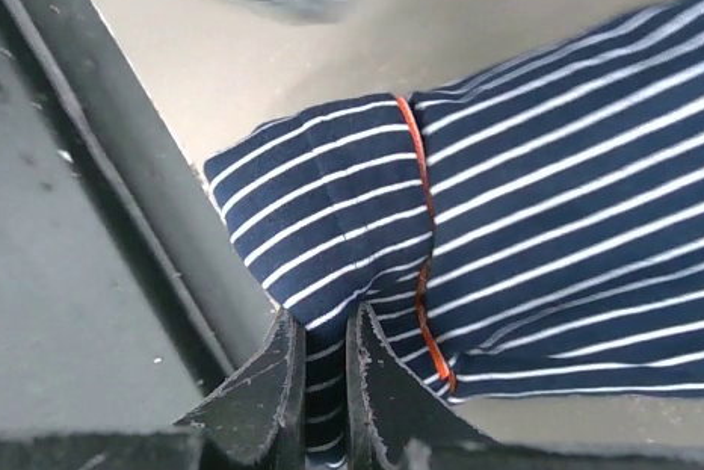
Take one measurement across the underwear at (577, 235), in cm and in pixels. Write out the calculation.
True size ≈ 8.5 cm
Edges: (518, 58), (630, 394)
Size in the image = sqrt((630 - 518)^2 + (394 - 58)^2) = 354 px
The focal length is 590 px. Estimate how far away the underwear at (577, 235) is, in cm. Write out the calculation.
Distance from the camera = focal length * true size / size in the image = 590 * 8.5 / 354 = 14.2 cm
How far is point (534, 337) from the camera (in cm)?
14.2
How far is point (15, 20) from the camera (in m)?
0.220
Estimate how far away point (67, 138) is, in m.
0.210
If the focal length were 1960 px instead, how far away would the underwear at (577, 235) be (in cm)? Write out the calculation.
Distance from the camera = focal length * true size / size in the image = 1960 * 8.5 / 354 = 47.1 cm
